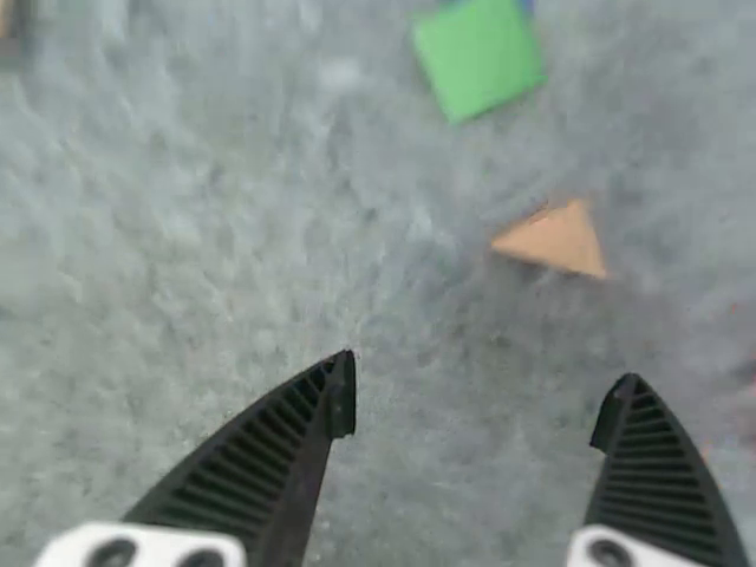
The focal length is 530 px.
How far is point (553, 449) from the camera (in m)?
0.201
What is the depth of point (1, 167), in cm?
16.9
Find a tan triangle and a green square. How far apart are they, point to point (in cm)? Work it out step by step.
Tan triangle: pixel (555, 236), depth ~ 18.6 cm
Green square: pixel (478, 53), depth ~ 17.8 cm
Gap in the image plane ~ 6.7 cm
Depth gap = 18.6 - 17.8 = 0.8 cm
Total distance = sqrt(gap in the image plane**2 + depth gap**2) = sqrt(6.7**2 + 0.8**2) = 6.7 cm
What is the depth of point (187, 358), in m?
0.180
